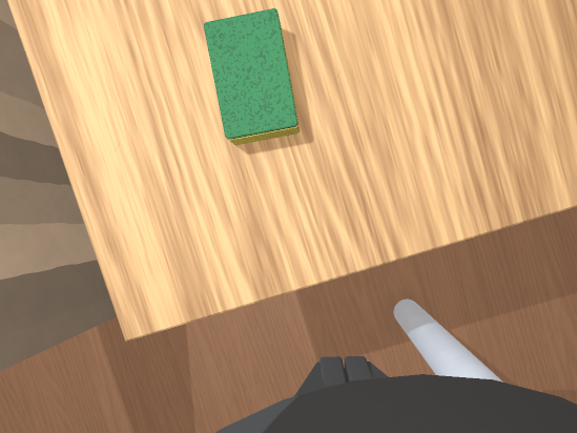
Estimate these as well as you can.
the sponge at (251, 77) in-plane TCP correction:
Left 70 mm, up 196 mm
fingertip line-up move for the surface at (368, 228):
Right 50 mm, up 50 mm
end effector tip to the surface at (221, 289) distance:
305 mm
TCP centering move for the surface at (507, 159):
Right 195 mm, up 123 mm
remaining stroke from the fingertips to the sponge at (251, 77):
240 mm
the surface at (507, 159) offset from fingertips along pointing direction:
271 mm
